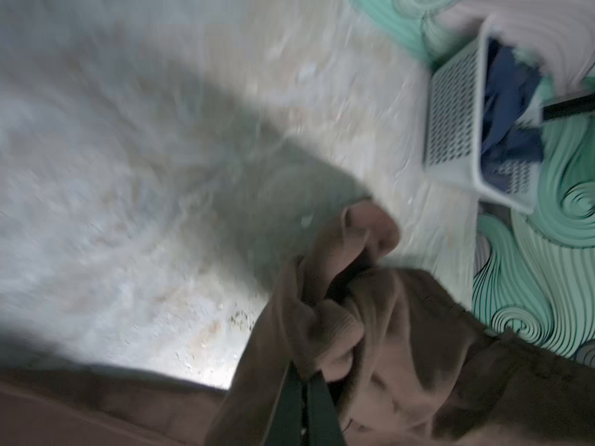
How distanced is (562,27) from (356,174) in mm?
427

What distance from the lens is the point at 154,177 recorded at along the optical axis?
0.771 feet

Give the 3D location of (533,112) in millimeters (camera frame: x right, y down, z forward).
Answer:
(554, -242, 589)

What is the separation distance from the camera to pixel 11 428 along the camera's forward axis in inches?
6.88

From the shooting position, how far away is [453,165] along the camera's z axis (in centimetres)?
43.0

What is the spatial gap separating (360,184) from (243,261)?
0.723ft

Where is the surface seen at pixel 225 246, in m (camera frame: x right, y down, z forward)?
(-0.078, 0.025, 0.273)

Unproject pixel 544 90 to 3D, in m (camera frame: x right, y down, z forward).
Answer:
(0.566, -0.284, 0.574)

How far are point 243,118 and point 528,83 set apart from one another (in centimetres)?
58.5

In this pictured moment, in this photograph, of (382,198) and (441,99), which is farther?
(441,99)

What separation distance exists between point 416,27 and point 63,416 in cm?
64.9

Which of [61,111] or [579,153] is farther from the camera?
[579,153]

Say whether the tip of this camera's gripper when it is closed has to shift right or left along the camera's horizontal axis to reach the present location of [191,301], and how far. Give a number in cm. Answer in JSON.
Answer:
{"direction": "left", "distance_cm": 10.7}

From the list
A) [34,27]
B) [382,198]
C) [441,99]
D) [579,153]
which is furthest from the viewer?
[579,153]

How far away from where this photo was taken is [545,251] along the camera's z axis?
598 mm

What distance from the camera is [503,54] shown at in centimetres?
43.4

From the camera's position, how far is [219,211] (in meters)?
0.269

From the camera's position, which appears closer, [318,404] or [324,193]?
[318,404]

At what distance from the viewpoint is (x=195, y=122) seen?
256 mm

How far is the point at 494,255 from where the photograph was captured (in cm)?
67.7

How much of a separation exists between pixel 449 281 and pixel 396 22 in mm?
501

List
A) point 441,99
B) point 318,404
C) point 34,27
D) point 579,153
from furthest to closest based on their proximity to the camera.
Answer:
1. point 579,153
2. point 441,99
3. point 34,27
4. point 318,404

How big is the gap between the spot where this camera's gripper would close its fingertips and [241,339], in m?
0.212

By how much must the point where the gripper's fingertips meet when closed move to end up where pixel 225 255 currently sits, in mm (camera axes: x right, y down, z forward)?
(-79, -20, 180)

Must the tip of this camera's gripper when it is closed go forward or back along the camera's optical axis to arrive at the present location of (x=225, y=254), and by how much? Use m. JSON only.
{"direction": "forward", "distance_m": 0.180}

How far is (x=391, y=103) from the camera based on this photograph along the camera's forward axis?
0.442m

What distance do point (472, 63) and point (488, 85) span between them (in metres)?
0.053
